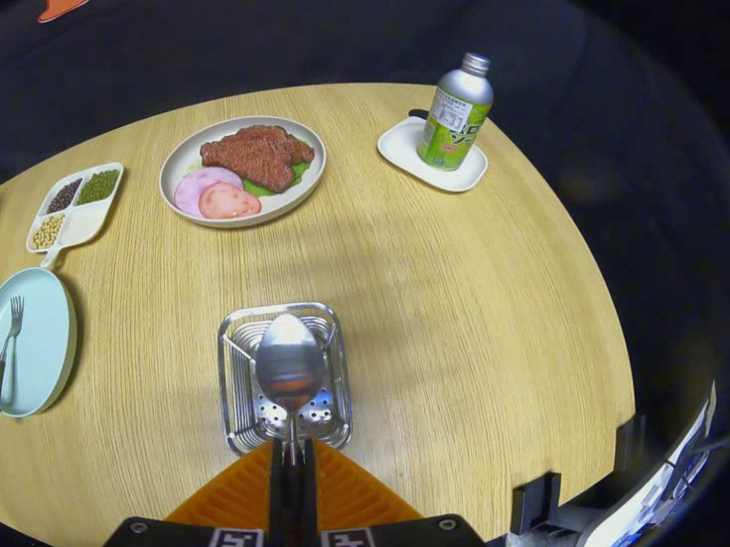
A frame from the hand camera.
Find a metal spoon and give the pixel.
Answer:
290,364
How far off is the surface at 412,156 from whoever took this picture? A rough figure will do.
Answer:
40 cm
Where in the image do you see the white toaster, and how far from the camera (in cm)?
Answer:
no white toaster in this image
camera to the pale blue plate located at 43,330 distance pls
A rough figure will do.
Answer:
23 cm
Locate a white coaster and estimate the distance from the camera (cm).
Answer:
455,180, 40 cm
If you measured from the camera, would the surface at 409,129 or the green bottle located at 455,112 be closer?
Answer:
the green bottle located at 455,112
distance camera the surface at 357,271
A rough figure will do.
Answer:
31 cm
